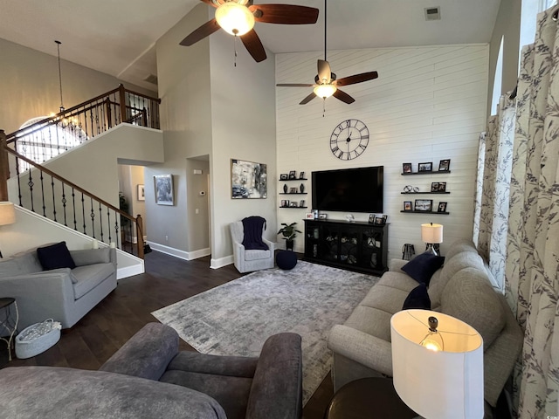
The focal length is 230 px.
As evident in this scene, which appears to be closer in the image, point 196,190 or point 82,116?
point 196,190

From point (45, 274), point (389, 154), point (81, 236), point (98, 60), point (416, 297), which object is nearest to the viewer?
point (416, 297)

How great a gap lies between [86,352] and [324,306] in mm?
2599

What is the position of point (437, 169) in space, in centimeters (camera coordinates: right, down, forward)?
(282, -71, 418)

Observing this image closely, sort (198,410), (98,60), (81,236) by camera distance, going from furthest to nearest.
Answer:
1. (98,60)
2. (81,236)
3. (198,410)

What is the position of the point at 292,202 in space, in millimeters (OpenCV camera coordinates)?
(322, -167, 5945)

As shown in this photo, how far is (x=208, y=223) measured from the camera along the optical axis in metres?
5.88

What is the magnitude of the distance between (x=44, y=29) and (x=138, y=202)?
4453 millimetres

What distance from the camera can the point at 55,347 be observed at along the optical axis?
7.64 feet

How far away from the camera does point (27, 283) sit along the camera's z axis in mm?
2453

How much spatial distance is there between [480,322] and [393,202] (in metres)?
3.61

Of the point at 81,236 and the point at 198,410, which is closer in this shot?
the point at 198,410

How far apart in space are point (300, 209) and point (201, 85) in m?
3.47

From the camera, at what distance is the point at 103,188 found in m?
4.87

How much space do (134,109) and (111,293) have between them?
4544 millimetres

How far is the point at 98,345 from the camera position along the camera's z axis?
2.38 m

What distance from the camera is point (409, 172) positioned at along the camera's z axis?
432 centimetres

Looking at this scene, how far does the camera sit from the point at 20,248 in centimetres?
331

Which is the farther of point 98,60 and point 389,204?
point 98,60

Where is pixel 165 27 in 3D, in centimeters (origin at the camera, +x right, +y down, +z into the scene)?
(-255, -408, 523)

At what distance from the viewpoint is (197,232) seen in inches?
218

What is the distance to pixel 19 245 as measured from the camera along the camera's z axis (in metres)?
3.30

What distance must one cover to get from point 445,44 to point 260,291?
517 cm
